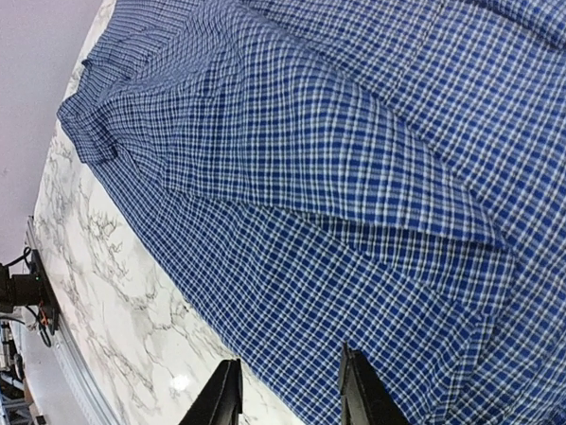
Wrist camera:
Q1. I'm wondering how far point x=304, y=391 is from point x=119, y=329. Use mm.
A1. 242 millimetres.

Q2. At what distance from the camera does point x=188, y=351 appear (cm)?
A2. 24.7 centimetres.

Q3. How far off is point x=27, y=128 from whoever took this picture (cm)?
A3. 51.5 centimetres.

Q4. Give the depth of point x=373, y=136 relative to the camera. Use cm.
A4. 14.2 centimetres.

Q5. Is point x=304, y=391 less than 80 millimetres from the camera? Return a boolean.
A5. False

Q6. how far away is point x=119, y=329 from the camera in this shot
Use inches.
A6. 12.4 inches.

